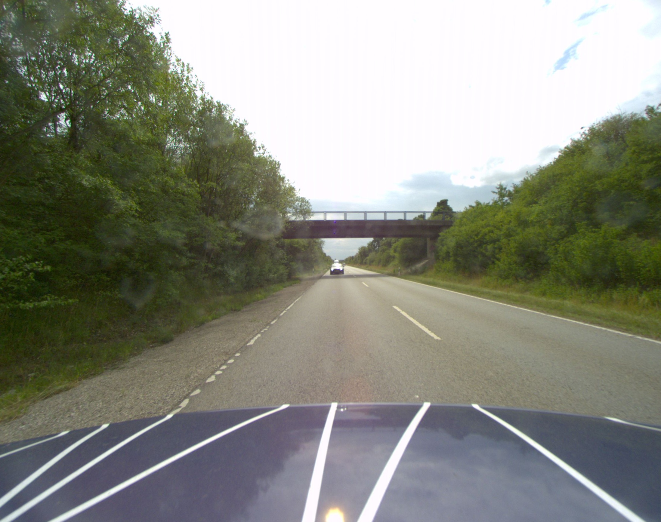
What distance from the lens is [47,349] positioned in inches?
210

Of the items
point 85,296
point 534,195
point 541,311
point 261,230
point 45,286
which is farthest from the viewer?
point 534,195

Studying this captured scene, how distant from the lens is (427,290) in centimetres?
1489

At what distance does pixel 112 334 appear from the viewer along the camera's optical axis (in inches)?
276

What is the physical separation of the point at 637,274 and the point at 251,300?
48.6ft

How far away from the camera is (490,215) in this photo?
21099 mm

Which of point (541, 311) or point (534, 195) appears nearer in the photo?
point (541, 311)

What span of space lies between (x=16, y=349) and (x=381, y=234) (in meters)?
31.9

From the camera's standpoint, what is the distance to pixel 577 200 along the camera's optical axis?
47.2 feet

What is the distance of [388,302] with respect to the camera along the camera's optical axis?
10899mm

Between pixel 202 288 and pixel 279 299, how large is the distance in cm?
350

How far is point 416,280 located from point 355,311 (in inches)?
579

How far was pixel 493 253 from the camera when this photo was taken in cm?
1819

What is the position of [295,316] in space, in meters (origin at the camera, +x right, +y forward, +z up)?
(-1.08, 8.59, -1.76)

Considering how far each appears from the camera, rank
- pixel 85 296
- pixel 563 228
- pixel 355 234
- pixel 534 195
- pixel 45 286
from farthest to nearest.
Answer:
1. pixel 355 234
2. pixel 534 195
3. pixel 563 228
4. pixel 85 296
5. pixel 45 286

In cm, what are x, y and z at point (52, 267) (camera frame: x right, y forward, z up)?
(-674, 674, -17)

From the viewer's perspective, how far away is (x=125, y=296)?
8643 mm

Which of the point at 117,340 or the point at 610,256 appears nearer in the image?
the point at 117,340

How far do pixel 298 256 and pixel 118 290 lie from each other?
35.6 m

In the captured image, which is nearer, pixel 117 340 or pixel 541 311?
pixel 117 340

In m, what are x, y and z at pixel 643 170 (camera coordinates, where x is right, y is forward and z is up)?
(13.55, 11.72, 3.90)

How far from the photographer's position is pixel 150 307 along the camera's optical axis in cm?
851

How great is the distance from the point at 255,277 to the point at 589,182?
18884 mm
